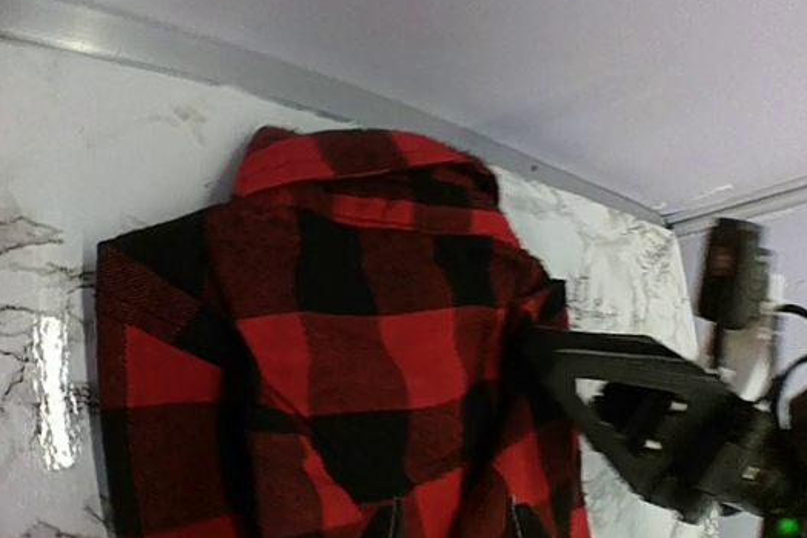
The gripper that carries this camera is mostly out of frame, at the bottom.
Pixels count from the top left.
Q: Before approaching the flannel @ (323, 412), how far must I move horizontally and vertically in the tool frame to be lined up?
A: Move the gripper 4.5 centimeters to the left and 3.2 centimeters down.
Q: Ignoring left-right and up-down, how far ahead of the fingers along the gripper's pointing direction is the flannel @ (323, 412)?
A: Around 7.0 centimeters forward.
